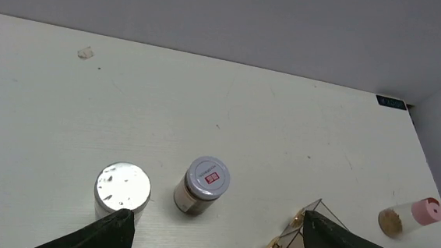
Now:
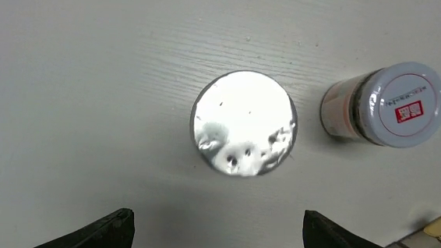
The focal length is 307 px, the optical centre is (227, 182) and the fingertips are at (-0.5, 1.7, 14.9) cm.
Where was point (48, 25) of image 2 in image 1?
out of view
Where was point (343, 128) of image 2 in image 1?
[188, 201]
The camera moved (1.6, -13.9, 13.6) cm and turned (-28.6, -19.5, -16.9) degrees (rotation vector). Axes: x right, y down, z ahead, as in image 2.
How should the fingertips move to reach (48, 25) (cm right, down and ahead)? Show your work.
Match in image 1: out of view, so can't triangulate
Depth ~ 28.1 cm
Right of the camera ~ -16.7 cm
Down from the camera ~ -14.6 cm
From the fingertips = (right, down, depth) - fingertips = (-16.7, -14.6, 28.1) - (-0.5, 1.7, 14.9) = (-16.2, -16.3, 13.2) cm
Would the fingertips close on that exact spot? no
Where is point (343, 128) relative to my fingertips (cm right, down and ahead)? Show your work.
Match in image 1: (188, 201)
Lens distortion: small
Without the rotation = (188, 201) rotated by (28.6, 19.5, 16.9) degrees = (317, 41)
Parallax in y = 41 - 128 = -87 px
Pixels from centre = 41 - 182 = -141 px
Depth = (focal length * move down - pixels from centre * move ahead) / parallax = (307 * (-13.9) - (-141) * 13.6) / (-87) = (-4267.3 - (-1917.6)) / (-87) = -2349.7 / (-87) = 27.0 cm
Right of the camera = (x - centre x) * depth / focal length = (343 - 227) * 27.0 / 307 = 10.2 cm
Down from the camera = (y - centre y) * depth / focal length = (128 - 182) * 27.0 / 307 = -4.7 cm
From the fingertips = (right, down, depth) - fingertips = (10.2, -4.7, 27.0) - (-0.5, 1.7, 14.9) = (10.7, -6.4, 12.1) cm
Would the fingertips close on that exact spot? no
